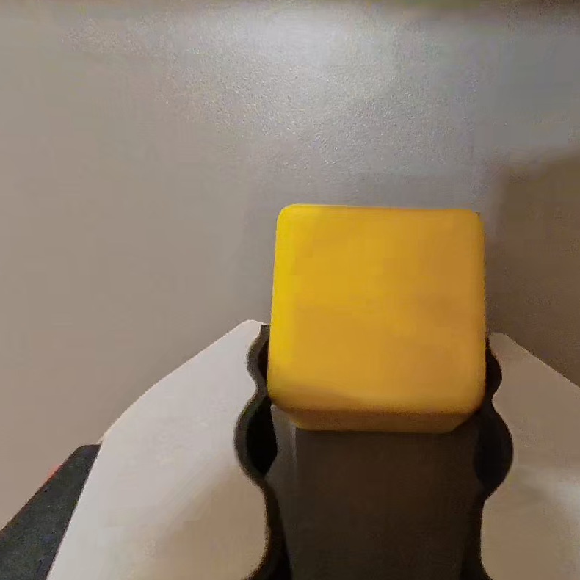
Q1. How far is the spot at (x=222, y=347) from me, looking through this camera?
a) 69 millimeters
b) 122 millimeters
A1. b) 122 millimeters

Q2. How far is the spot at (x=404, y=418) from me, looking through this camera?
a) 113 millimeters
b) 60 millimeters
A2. a) 113 millimeters

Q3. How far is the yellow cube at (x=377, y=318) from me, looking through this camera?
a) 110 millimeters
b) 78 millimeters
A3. a) 110 millimeters

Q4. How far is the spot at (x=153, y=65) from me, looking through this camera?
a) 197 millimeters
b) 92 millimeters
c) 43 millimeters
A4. a) 197 millimeters

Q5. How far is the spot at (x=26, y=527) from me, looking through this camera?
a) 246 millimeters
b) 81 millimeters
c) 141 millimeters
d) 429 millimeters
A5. b) 81 millimeters

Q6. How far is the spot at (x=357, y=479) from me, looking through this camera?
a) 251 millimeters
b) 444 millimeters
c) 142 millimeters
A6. c) 142 millimeters

